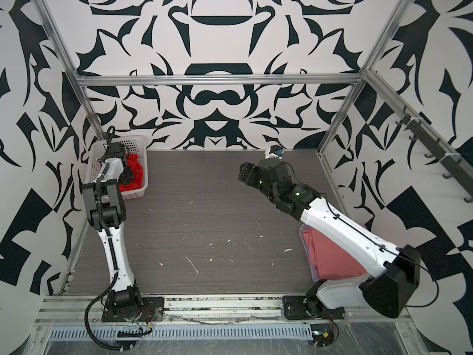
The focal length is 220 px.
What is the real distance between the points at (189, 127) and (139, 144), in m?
0.269
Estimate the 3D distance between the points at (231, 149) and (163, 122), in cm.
40.5
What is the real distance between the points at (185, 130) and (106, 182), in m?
0.623
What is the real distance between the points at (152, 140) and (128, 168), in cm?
27.5
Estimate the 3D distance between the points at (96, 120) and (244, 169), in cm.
81.7
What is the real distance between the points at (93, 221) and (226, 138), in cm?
80.4
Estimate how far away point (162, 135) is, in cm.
120.8
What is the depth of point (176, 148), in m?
1.276
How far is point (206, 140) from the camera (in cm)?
123.3
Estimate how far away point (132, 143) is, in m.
1.169
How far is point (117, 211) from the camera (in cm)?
63.0
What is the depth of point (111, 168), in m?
0.731
